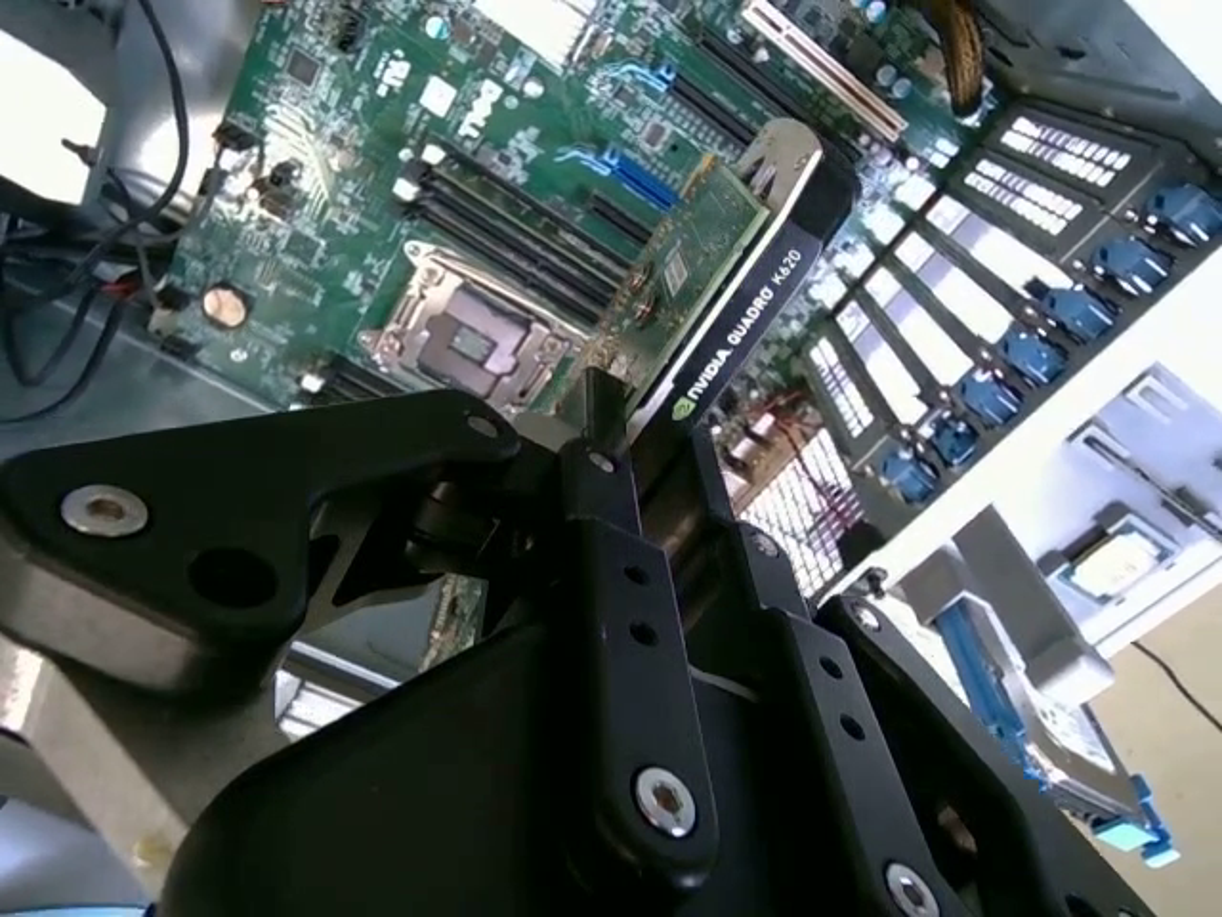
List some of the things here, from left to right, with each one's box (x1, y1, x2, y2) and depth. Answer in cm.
- black cable: [0, 300, 124, 426]; 34.6 cm
- black cable: [36, 0, 189, 304]; 30.0 cm
- green motherboard: [153, 0, 976, 407]; 33.8 cm

